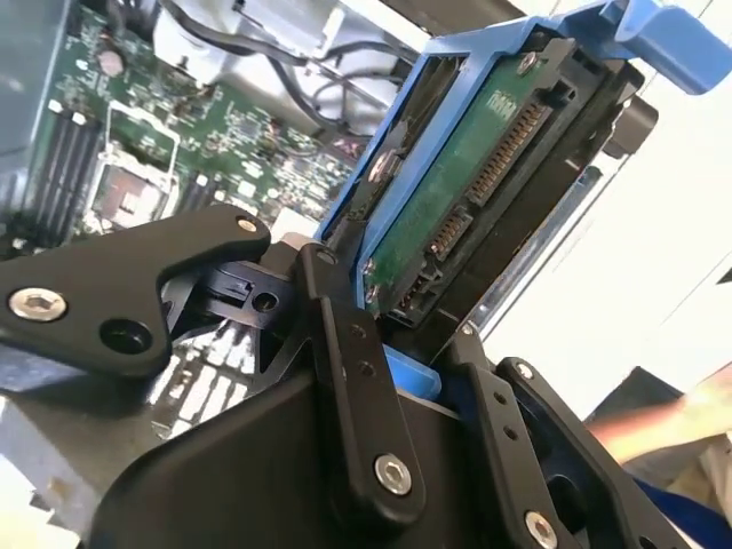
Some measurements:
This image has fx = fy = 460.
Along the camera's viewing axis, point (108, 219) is 18.2 in out.
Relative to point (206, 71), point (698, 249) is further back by 6.8 in.
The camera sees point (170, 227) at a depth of 3.8 in.
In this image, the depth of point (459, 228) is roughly 4.2 in.
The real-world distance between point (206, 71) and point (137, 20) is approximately 5.4 in.
